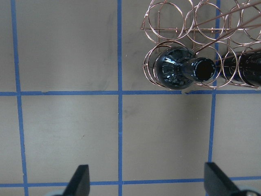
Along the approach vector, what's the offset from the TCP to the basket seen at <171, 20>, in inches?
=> ~12.2 inches
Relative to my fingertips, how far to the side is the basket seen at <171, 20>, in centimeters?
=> right 8.3 centimeters
